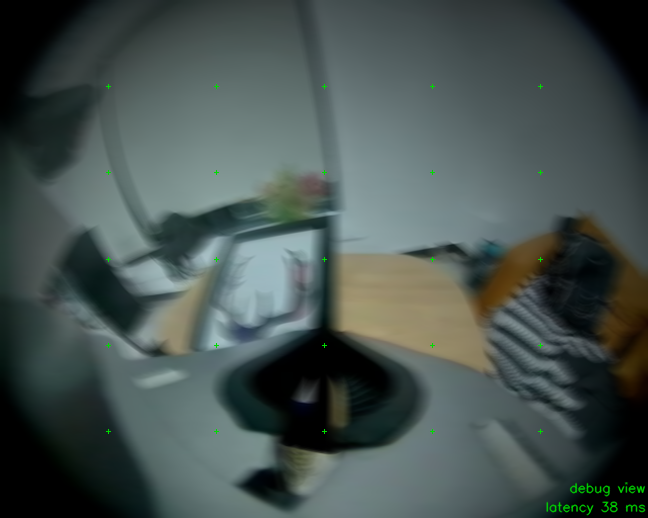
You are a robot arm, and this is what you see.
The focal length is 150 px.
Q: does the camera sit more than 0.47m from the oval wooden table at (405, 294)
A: No.
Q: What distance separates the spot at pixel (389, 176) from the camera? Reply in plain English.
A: The depth is 0.790m.
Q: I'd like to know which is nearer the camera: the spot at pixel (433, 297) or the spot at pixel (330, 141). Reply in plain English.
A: The spot at pixel (433, 297) is nearer.
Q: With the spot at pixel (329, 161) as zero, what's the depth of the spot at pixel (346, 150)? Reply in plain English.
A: My estimate is -0.199m.
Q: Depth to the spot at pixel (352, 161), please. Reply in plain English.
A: That's 0.734m.
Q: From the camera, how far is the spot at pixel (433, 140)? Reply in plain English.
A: Depth: 0.657m.
